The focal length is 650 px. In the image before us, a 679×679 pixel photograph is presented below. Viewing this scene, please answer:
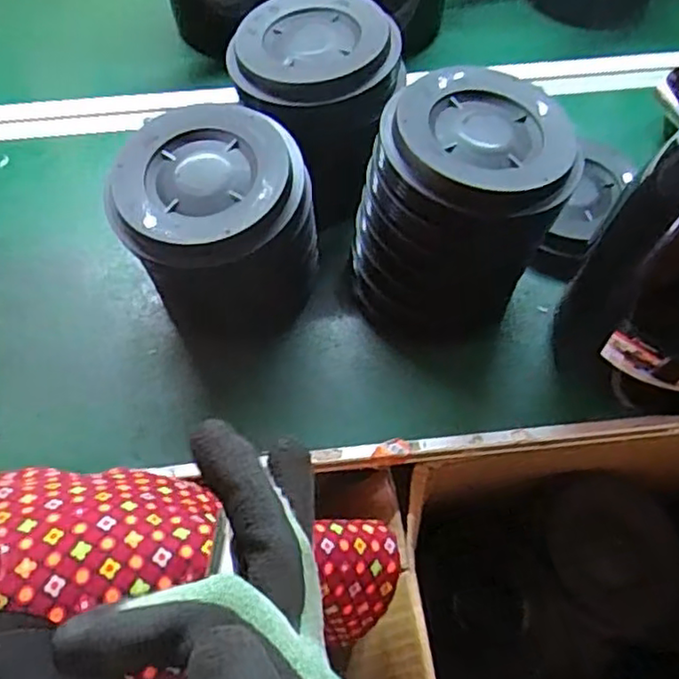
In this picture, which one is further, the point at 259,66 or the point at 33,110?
the point at 33,110

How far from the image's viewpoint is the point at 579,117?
0.616 meters

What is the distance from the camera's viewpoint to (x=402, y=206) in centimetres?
40.8

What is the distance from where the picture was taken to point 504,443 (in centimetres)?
43.7

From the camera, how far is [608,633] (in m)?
0.510

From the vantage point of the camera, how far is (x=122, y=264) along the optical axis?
1.673ft

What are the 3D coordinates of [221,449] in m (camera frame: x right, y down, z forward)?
(-0.042, 0.039, 0.231)

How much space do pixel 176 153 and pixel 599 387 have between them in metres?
0.316

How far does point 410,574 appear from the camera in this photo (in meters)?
0.422

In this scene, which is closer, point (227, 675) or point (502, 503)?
point (227, 675)

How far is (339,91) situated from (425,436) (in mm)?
239

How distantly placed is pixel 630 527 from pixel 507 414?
0.166 m

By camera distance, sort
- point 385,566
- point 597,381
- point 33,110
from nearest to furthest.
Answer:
point 385,566 < point 597,381 < point 33,110

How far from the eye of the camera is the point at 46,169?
57.3 centimetres

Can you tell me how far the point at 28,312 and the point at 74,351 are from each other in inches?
2.08

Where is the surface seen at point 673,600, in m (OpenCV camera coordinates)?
(0.262, 0.205, 0.510)

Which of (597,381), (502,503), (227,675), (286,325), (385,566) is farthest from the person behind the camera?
(502,503)

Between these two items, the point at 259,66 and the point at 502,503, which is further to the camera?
the point at 502,503

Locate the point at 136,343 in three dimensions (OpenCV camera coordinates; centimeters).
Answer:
(-14.9, 0.3, 47.8)

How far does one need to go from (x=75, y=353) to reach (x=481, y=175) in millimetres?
310

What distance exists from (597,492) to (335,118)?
1.183 feet

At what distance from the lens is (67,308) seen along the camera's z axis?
0.494 meters

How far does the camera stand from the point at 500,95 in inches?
15.90
